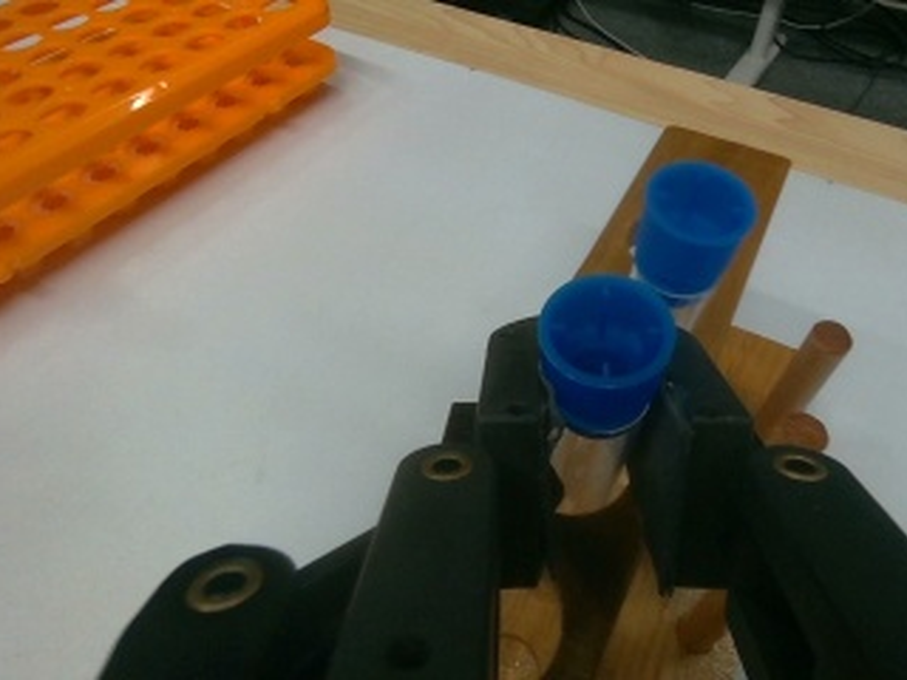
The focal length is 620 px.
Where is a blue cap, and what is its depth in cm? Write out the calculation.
Position in the image: (616, 318)
Edge pixels: (606, 276), (606, 434)
Size in pixels = 434 - 276 = 158 px
Actual size: about 2.1 cm
Distance = focal length * actual size / size in pixels = 620 * 2.1 / 158 = 8.2 cm
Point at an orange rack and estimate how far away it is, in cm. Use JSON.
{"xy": [92, 92], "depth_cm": 24.8}
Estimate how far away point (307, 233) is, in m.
0.27
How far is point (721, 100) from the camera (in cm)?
36.8
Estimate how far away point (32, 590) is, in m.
0.18
